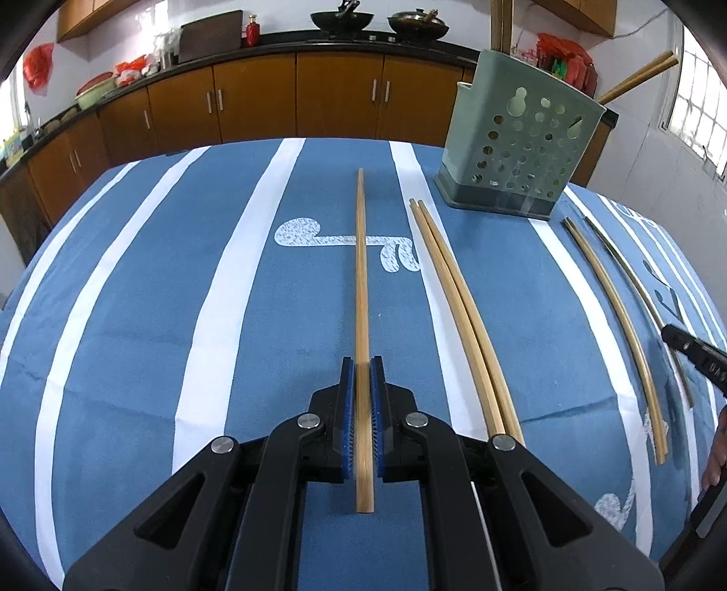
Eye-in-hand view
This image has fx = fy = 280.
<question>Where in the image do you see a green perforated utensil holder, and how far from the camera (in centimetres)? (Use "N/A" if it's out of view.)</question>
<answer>(522,150), 18.6 cm</answer>
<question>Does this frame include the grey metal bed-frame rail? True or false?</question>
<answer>false</answer>
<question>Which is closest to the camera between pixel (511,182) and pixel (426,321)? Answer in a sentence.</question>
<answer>Pixel (426,321) is in front.</answer>
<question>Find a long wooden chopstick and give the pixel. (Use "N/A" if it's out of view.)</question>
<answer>(361,282)</answer>
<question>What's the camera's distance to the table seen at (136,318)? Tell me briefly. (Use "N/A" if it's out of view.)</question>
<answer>13.5 cm from the camera.</answer>
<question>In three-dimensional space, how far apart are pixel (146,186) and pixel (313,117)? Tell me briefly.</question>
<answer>111.5 cm</answer>
